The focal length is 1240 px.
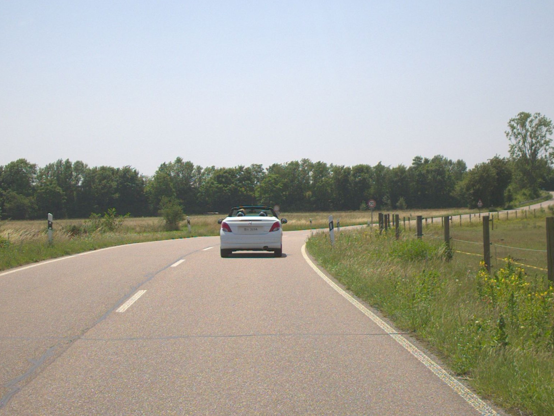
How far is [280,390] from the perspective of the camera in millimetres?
9705

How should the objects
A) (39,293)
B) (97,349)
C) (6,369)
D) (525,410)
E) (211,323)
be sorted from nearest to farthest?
(525,410) < (6,369) < (97,349) < (211,323) < (39,293)

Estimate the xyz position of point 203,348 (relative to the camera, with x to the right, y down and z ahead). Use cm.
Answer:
(-74, 139, 1237)

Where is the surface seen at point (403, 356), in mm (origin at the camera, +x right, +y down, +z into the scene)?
(1211, 1416, 11884)

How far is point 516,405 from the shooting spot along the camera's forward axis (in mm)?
8791

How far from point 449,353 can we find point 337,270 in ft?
46.8

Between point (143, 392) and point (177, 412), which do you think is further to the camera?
point (143, 392)

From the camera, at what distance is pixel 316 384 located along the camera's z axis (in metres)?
10.0

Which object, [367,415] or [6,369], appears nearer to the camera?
[367,415]

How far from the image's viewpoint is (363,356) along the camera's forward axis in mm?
11803

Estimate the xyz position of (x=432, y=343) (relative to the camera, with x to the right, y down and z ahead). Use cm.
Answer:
(161, 139, 1282)

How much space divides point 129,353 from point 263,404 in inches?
125

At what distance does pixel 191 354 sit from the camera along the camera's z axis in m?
12.0

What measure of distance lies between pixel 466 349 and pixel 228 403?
324cm

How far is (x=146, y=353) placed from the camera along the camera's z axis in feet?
39.1

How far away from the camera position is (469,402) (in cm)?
919

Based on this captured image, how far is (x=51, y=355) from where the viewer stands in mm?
11771

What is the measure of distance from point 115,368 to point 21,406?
208 centimetres

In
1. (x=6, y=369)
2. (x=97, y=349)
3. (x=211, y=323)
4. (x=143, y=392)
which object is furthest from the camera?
(x=211, y=323)

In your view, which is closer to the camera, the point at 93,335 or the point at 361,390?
the point at 361,390

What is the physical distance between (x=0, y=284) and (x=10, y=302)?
4.20 meters

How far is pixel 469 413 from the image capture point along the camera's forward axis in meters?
8.73

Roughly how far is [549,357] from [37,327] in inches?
257
